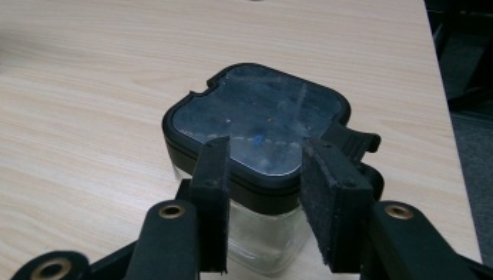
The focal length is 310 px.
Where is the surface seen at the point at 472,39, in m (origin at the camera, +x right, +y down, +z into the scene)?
(1.219, -0.543, 1.694)

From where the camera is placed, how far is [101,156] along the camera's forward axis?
0.246m

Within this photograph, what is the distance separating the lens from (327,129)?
0.127 m

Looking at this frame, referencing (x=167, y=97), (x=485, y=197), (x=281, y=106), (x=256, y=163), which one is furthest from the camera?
(x=485, y=197)

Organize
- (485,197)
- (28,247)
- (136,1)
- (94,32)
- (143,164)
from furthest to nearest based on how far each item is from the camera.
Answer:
1. (485,197)
2. (136,1)
3. (94,32)
4. (143,164)
5. (28,247)

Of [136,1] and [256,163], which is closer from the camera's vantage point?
[256,163]

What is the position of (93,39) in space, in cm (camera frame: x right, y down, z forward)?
(-19.6, -12.8, 39.0)

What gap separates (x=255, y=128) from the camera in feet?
0.455

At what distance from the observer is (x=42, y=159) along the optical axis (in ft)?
0.798

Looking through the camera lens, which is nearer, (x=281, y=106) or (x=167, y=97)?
(x=281, y=106)

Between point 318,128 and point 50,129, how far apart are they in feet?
0.808

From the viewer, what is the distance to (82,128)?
27.0 centimetres

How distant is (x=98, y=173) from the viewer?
0.764 feet

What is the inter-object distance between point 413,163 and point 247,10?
0.321m

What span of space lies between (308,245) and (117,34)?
0.354 meters

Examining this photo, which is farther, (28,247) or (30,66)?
(30,66)

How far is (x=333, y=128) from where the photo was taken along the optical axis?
0.412ft

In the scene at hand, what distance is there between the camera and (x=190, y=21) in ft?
1.388

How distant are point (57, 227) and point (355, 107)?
0.258 metres

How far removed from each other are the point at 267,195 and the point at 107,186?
0.513 feet

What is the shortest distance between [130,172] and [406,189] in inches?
8.01

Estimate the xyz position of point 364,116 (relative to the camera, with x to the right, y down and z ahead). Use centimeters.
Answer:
(10.5, -2.1, 28.0)

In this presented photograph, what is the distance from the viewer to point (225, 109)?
0.147 m
